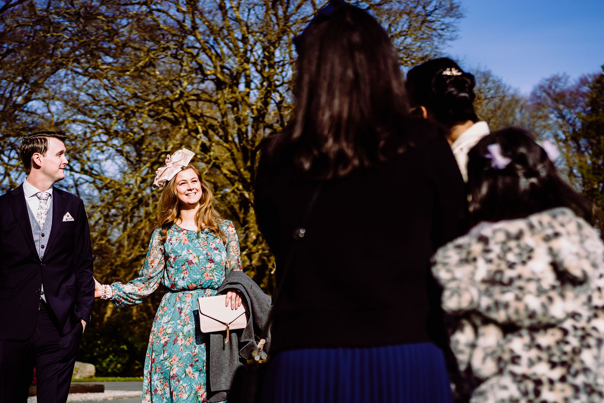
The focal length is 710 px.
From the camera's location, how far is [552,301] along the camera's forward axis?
6.50ft

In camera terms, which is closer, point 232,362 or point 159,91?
point 232,362

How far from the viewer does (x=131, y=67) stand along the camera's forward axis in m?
13.8

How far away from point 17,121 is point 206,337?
10278 millimetres

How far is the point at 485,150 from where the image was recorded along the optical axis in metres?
2.20

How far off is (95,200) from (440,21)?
26.2ft

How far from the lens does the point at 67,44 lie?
44.1 feet

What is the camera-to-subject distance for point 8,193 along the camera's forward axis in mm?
4731

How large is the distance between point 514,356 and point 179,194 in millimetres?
3791

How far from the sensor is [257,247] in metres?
13.9

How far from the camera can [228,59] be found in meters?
15.0

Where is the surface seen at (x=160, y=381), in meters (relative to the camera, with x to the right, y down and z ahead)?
(-1.00, 1.27, 5.01)

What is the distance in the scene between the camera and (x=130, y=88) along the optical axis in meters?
14.0

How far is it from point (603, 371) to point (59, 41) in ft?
42.9

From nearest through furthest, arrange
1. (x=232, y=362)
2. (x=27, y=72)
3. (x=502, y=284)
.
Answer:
(x=502, y=284) → (x=232, y=362) → (x=27, y=72)

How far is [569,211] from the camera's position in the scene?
2.08 metres

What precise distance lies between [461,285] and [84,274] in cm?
352

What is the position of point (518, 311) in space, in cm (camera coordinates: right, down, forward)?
(59, 30, 196)

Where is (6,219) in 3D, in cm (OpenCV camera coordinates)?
(-192, 12, 460)

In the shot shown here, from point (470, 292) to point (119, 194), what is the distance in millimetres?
12270

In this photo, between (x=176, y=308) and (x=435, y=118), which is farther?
(x=176, y=308)

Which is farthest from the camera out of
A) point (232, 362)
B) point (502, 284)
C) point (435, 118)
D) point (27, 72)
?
point (27, 72)

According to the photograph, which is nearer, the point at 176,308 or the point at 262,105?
the point at 176,308
